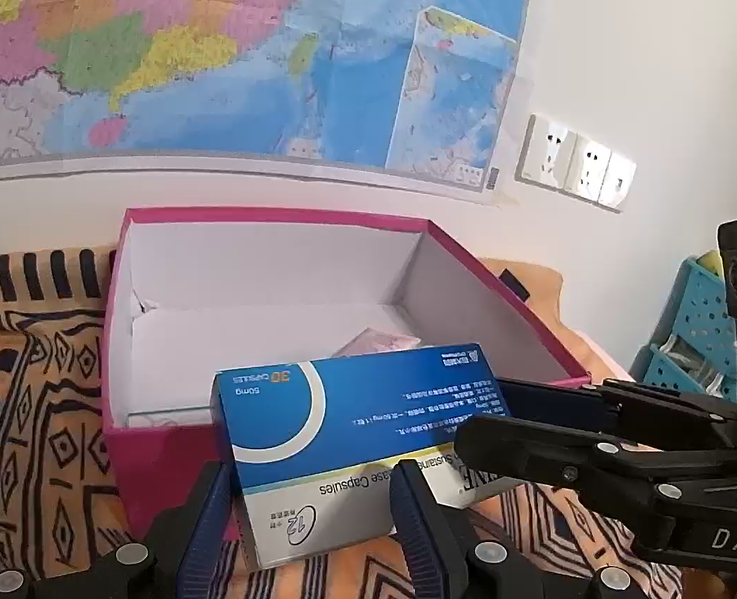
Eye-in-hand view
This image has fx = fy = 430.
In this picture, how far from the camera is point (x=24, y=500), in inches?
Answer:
Roughly 7.0 in.
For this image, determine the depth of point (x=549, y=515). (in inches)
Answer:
Depth: 11.1 in.
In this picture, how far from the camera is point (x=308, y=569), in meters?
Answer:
It's about 0.207 m away.
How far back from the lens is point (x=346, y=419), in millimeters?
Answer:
128 mm from the camera.
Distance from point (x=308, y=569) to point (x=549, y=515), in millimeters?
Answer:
approx 189 mm
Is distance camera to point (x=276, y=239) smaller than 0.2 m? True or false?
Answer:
false
